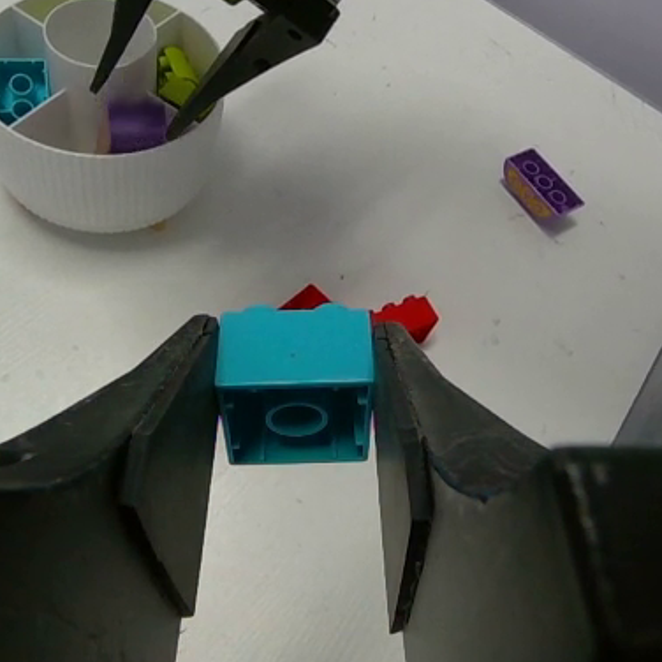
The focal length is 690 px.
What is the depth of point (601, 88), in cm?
66.6
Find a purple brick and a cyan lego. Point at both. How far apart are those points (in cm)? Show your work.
Purple brick: pixel (534, 182), depth ≈ 54.8 cm
Cyan lego: pixel (294, 375), depth ≈ 13.4 cm
Offset in the image plane ≈ 19.2 cm
Depth offset = 54.8 - 13.4 = 41.4 cm
Distance = √(offset in the image plane² + depth offset²) = √(19.2² + 41.4²) = 45.6 cm
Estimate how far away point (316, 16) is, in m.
0.298
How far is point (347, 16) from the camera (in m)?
0.644
